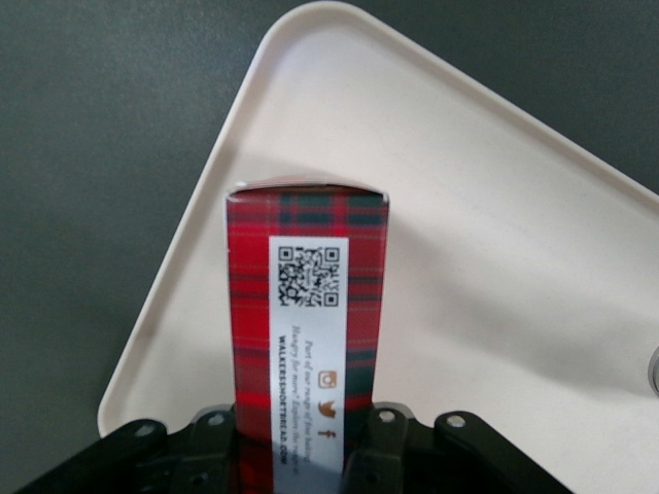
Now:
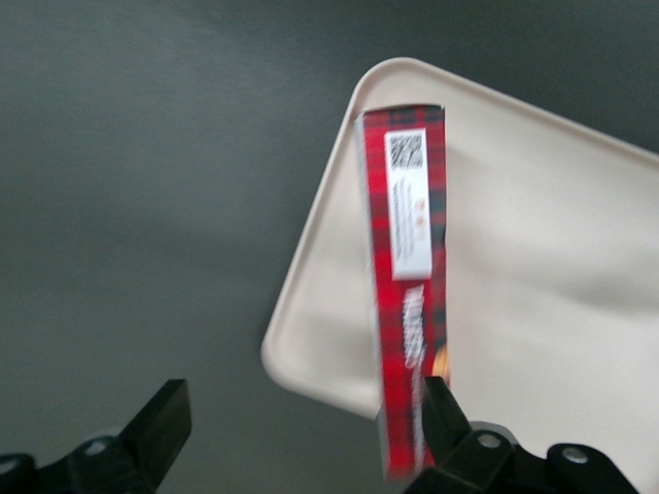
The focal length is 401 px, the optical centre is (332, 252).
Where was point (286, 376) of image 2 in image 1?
hidden
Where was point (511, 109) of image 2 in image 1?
[487, 109]
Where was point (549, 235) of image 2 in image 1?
[516, 289]
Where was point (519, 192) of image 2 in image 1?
[485, 228]
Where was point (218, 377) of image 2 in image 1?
[19, 457]
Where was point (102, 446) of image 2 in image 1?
on the gripper
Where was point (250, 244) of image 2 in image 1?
[83, 261]
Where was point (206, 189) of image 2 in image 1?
[10, 167]
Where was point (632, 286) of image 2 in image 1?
[607, 364]
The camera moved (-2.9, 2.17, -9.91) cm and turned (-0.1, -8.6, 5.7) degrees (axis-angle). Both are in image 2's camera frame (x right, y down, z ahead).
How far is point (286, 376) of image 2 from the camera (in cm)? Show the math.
In image 1: hidden, so can't triangulate
Depth by eye ≈ 34.4 cm
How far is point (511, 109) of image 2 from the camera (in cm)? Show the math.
In image 1: (487, 109)
Lens distortion: small
Without the rotation = (487, 109) rotated by (0.1, 8.6, -5.7) degrees = (544, 79)
Parallax in x = 544 - 511 = 33 px
Pixels from centre = 544 - 332 = 212 px
Depth = (focal length × move right - pixels from centre × move ahead) / parallax = (401 × (-2.9) - 212 × (-9.91)) / 33 = (-1162.9 - (-2100.92)) / 33 = 938.02 / 33 = 28.4 cm
